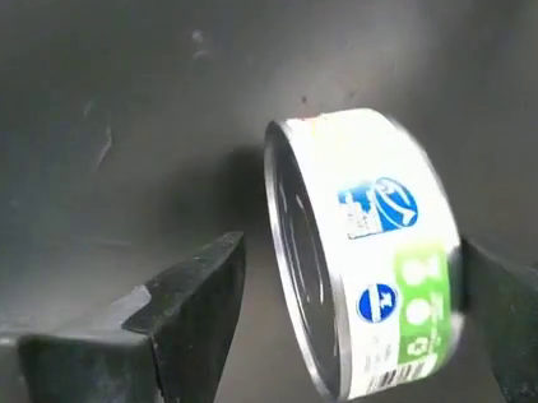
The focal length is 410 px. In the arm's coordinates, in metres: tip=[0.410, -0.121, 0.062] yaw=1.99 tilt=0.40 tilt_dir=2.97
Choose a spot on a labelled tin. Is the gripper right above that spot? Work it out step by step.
Labelled tin: at (361, 217)
Going straight down, the gripper lands at: (356, 253)
Error right in the image ~ -0.003 m
Error up in the image ~ 0.011 m
Image right, in the arm's axes = (cos(yaw), sin(yaw)) = (cos(1.99), sin(1.99)) = (-0.407, 0.913)
Image up, in the arm's axes = (-sin(yaw), cos(yaw)) = (-0.913, -0.407)
Move = error right * image right + error up * image up = -0.003 * (-0.407, 0.913) + 0.011 * (-0.913, -0.407) = (-0.009, -0.007) m
Target = tip + move = (0.410, -0.121) + (-0.009, -0.007) = (0.401, -0.128) m
Distance to move = sqrt((-0.009)**2 + (-0.007)**2) = 0.011 m
Lined up (within 0.02 m)? 0.011 < 0.02, so yes
